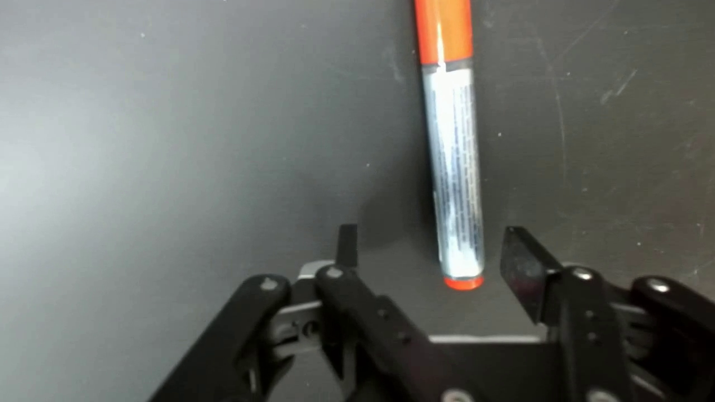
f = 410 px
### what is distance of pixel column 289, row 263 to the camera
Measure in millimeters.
180

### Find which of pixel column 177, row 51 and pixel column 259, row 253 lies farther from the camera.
pixel column 259, row 253

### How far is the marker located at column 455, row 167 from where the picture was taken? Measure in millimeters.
154

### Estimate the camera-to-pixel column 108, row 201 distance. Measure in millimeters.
162

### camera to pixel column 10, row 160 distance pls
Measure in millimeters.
153

